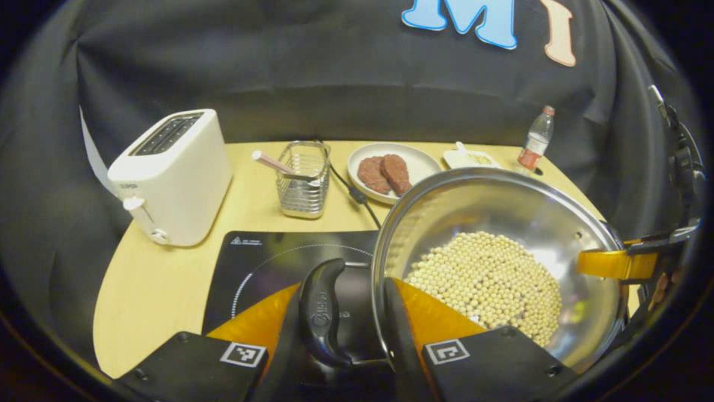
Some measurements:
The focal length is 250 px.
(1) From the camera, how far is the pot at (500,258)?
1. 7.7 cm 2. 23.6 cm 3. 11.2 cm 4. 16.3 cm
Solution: 2
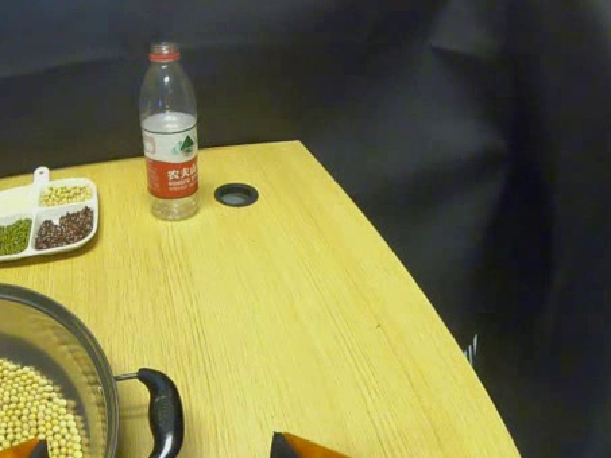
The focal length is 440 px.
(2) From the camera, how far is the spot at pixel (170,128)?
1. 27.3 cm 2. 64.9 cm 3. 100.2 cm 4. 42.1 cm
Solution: 4
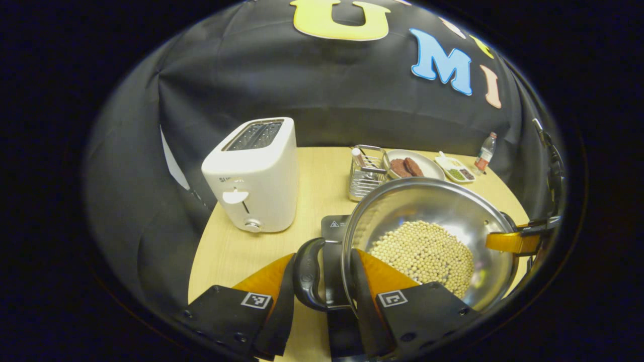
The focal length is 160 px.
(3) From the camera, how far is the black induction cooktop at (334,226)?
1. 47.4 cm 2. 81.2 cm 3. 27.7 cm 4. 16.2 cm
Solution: 3
